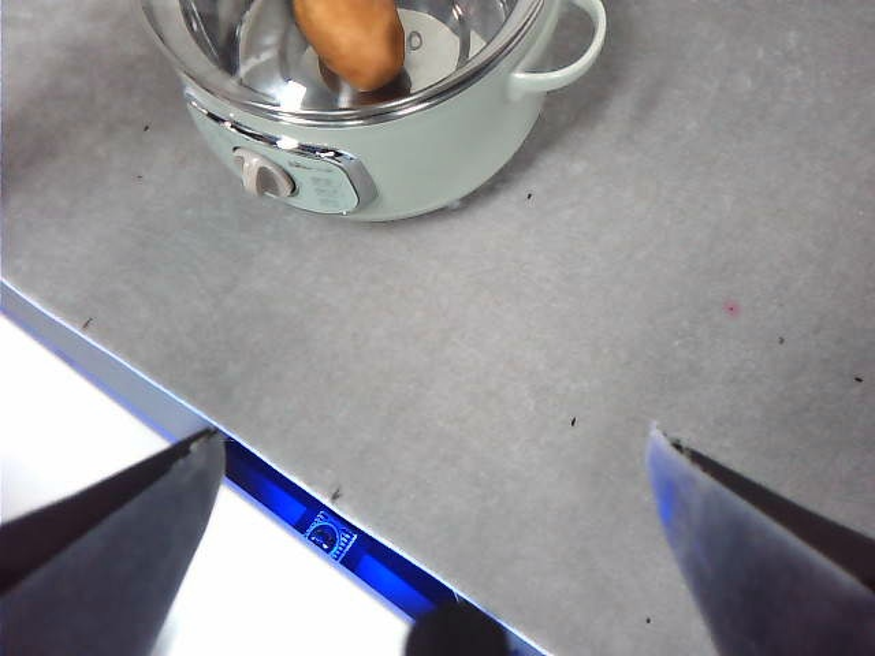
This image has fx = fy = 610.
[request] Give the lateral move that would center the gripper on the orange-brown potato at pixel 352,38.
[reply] Lining my fingers up with the orange-brown potato at pixel 352,38 takes a sideways move of 5.7 centimetres left.
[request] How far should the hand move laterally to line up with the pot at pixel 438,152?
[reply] The left/right displacement of the pot at pixel 438,152 relative to the tool tip is 0.5 centimetres left.
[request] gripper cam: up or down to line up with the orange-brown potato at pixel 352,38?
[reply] To line up on the orange-brown potato at pixel 352,38, the camera view shows the gripper should go up.
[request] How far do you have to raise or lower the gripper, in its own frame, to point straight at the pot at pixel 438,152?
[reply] The up/down offset of the pot at pixel 438,152 from the tool axis, in the tool frame, is 3.7 centimetres up.
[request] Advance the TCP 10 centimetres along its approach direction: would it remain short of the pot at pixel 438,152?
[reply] yes
